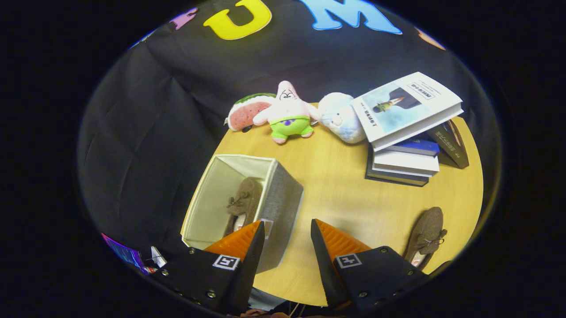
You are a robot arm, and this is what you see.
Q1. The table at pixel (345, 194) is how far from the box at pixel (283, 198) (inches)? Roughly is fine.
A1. 6 inches.

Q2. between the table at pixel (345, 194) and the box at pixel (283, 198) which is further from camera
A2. The table.

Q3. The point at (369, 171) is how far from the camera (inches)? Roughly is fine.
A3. 12 inches.

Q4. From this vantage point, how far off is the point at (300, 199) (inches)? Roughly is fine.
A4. 14 inches.

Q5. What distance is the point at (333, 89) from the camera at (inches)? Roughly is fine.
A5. 21 inches.

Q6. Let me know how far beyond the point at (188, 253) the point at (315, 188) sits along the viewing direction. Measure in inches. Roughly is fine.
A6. 12 inches.

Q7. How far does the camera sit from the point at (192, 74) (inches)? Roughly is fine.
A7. 22 inches.

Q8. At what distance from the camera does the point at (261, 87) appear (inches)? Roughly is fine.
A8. 24 inches.

